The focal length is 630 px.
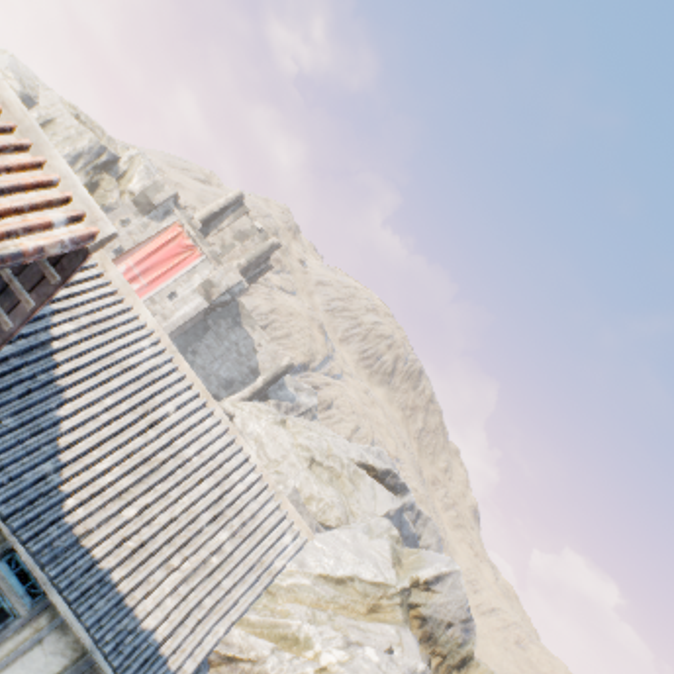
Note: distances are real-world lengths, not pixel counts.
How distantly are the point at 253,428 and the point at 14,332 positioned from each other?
35904mm

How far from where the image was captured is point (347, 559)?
30.6 meters

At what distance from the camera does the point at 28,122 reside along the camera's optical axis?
588 centimetres

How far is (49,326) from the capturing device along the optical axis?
9019 millimetres

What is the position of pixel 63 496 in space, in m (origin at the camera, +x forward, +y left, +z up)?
(7.80, 3.59, -2.09)

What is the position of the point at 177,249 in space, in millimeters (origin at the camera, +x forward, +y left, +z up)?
(42089, 11039, 5842)

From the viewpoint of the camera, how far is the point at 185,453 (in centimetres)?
946

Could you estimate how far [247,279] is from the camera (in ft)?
176

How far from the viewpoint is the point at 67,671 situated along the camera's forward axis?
733 cm

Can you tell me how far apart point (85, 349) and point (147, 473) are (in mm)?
2112

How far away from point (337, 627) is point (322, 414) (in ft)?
162

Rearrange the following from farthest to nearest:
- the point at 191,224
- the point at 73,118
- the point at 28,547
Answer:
the point at 73,118, the point at 191,224, the point at 28,547

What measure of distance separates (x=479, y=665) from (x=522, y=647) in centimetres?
5583

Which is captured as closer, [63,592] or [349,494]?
[63,592]

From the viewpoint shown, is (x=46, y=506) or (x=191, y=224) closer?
(x=46, y=506)

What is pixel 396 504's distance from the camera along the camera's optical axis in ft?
136

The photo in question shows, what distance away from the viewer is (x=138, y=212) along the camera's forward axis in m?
42.2

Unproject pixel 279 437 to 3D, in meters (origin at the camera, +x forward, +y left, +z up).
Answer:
(40.58, 3.97, -6.68)

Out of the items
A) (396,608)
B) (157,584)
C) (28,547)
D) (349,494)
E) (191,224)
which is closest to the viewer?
(28,547)

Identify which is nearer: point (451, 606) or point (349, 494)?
point (451, 606)

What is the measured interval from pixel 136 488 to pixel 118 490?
293 millimetres

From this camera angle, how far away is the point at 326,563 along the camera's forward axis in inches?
1183

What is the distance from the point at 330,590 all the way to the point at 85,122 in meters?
39.6
